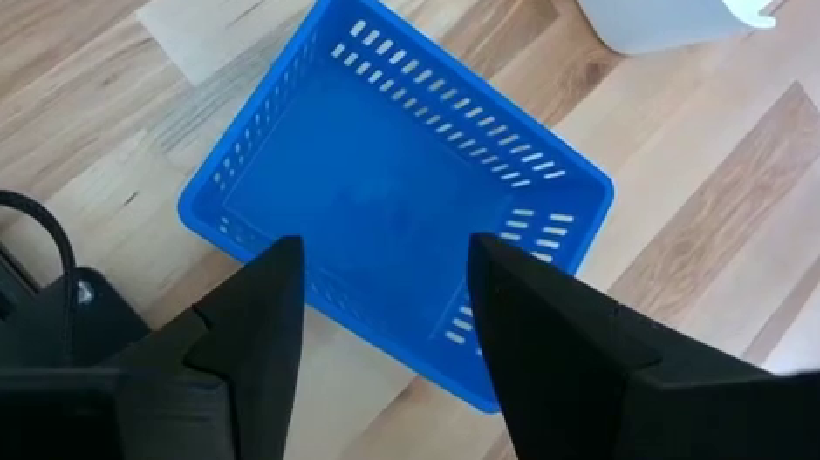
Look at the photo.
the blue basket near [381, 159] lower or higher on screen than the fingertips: Higher.
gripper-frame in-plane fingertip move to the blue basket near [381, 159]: 1.3 centimeters to the right / 3.9 centimeters down.
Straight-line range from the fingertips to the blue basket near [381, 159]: 17.1 centimeters.
